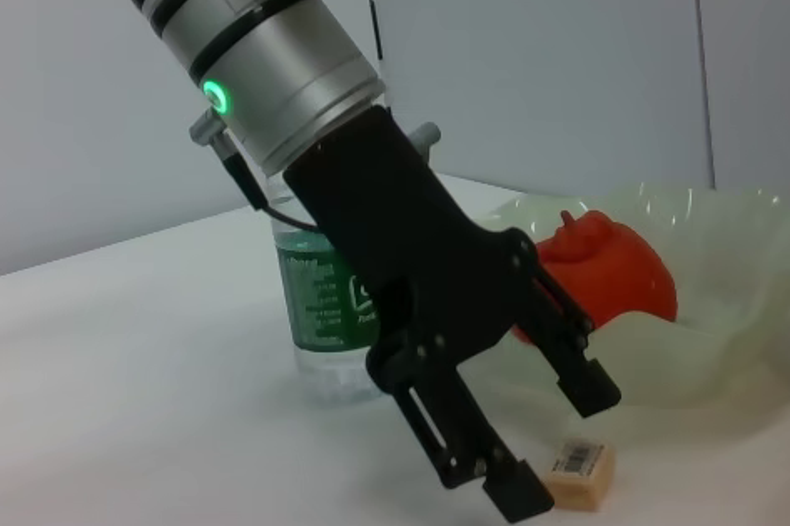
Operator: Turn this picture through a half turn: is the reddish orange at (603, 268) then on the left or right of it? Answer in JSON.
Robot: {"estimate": "left"}
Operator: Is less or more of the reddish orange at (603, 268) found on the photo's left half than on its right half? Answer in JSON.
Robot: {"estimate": "less"}
